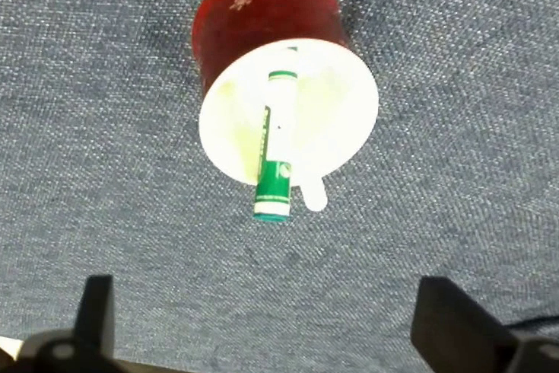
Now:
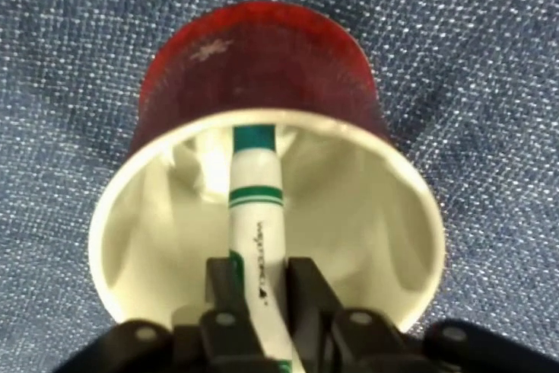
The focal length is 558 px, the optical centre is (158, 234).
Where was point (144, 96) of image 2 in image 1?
[211, 28]
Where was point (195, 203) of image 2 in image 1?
[240, 94]
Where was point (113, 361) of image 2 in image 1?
on the gripper
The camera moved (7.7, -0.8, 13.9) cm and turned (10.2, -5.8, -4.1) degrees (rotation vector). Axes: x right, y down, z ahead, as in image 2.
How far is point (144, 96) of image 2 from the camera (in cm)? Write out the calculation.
Same point in image 1: (211, 28)
Lens distortion: small
With the camera's turn undone = (211, 28) rotated by (-10.2, 5.8, 4.1) degrees = (276, 139)
Parallax in x = 276 - 144 = 132 px
Pixels from centre = 276 - 158 = 118 px
Depth = (focal length * move right - pixels from centre * move ahead) / parallax = (558 * 7.7 - 118 * 13.9) / 132 = (4296.6 - 1640.2) / 132 = 2656.4 / 132 = 20.1 cm
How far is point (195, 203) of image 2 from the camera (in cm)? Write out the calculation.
Same point in image 1: (240, 94)
Lens distortion: small
With the camera's turn undone = (240, 94) rotated by (-10.2, 5.8, 4.1) degrees = (302, 202)
Parallax in x = 302 - 195 = 107 px
Pixels from centre = 302 - 158 = 144 px
Depth = (focal length * move right - pixels from centre * move ahead) / parallax = (558 * 7.7 - 144 * 13.9) / 107 = (4296.6 - 2001.6) / 107 = 2295 / 107 = 21.4 cm
